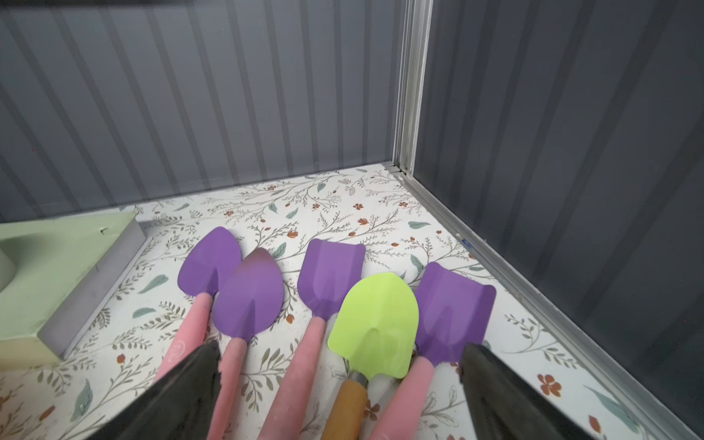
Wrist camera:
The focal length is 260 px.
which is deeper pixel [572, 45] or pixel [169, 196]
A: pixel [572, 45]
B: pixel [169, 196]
B

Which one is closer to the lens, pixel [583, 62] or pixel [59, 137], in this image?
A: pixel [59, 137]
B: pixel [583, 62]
B

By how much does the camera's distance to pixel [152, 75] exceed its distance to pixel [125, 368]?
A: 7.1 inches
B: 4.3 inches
A

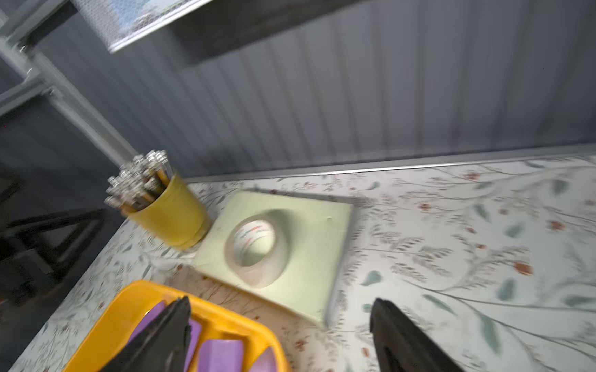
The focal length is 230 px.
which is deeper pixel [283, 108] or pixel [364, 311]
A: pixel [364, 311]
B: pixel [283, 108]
B

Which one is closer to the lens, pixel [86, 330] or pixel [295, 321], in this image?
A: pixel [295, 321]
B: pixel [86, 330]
A

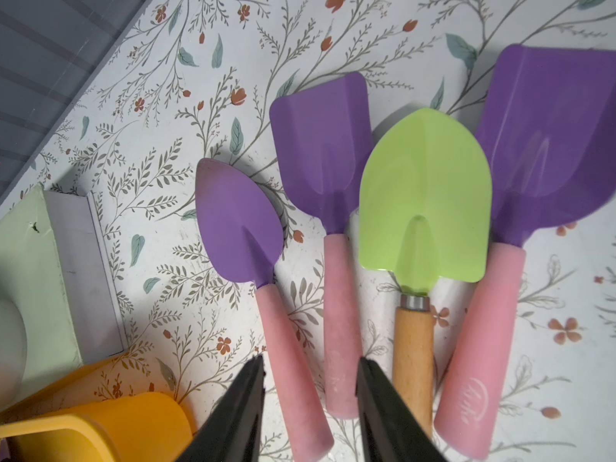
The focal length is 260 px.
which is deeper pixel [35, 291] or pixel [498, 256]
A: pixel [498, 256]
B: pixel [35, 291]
B

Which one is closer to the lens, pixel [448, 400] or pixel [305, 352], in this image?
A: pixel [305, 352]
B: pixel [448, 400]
B

